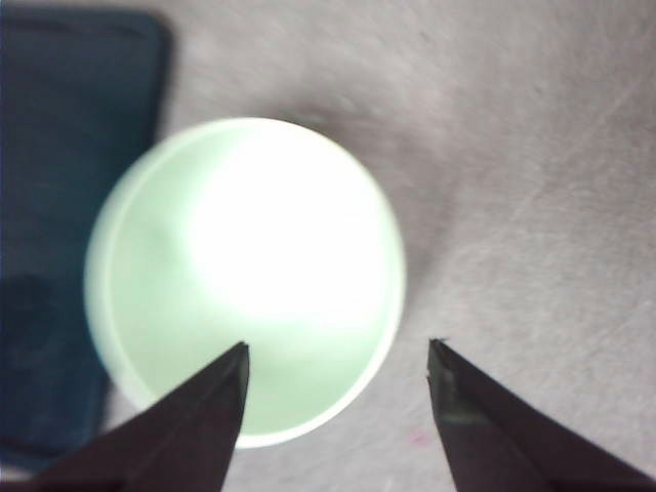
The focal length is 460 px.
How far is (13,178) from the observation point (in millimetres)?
274

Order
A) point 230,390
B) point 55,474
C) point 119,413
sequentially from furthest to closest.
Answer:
point 119,413 > point 230,390 > point 55,474

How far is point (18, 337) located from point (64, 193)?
0.09 metres

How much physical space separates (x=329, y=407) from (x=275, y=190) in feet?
0.39

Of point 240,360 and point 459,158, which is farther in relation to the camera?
point 459,158

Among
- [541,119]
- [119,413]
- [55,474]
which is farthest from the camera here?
[119,413]

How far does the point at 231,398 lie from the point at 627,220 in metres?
0.20

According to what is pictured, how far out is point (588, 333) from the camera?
221 mm

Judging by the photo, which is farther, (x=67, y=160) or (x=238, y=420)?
(x=67, y=160)

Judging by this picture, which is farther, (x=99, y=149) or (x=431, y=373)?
(x=99, y=149)

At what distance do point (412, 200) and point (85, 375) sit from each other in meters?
0.20

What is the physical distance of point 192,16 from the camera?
26.3 centimetres

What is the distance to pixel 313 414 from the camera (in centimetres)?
19.4

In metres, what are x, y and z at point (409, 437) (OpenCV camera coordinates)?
(0.037, 0.097, 0.234)

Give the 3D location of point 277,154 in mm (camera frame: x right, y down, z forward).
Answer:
(-31, -47, 241)

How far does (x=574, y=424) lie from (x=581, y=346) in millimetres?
37

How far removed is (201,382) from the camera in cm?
9.9

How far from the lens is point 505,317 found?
0.23 m

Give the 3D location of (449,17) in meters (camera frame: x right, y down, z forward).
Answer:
(0.058, -0.116, 0.239)

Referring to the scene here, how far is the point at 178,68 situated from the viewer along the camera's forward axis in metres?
0.26

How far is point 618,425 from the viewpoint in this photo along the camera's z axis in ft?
0.71

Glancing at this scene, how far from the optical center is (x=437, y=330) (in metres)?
0.23

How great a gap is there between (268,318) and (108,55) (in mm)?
176
